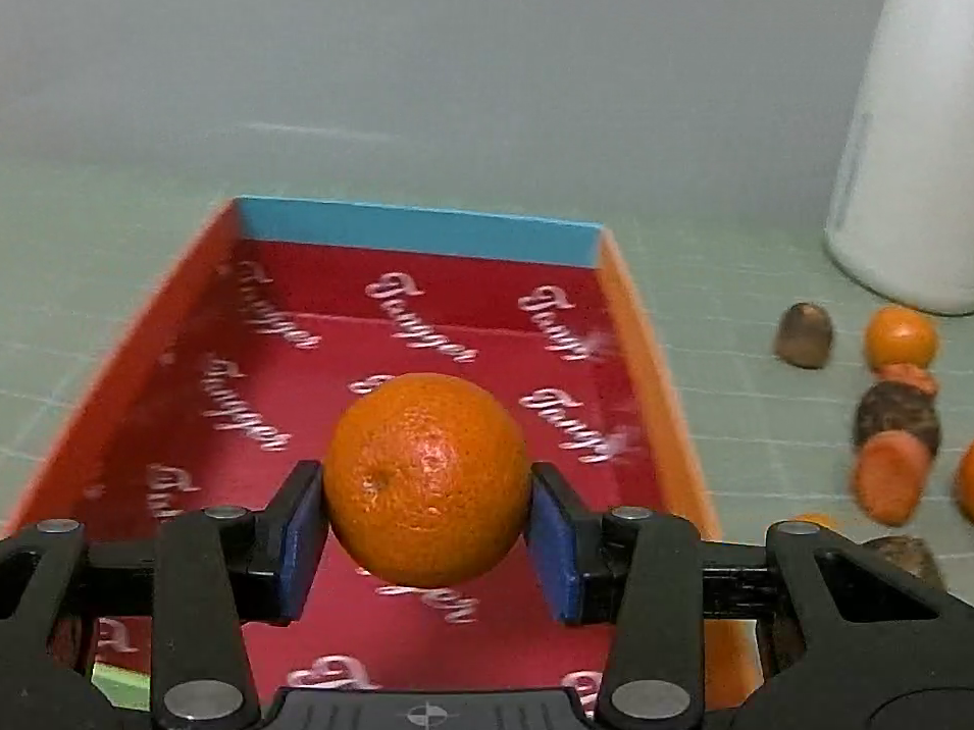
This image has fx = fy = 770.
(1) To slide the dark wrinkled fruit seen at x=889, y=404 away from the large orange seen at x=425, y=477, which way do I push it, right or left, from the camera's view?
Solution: right
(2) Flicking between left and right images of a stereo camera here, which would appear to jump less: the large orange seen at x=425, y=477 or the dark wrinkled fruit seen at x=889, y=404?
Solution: the dark wrinkled fruit
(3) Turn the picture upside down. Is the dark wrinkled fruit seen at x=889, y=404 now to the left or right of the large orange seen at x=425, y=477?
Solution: left
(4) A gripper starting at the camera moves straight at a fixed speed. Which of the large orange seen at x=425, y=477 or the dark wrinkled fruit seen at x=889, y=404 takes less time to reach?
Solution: the large orange
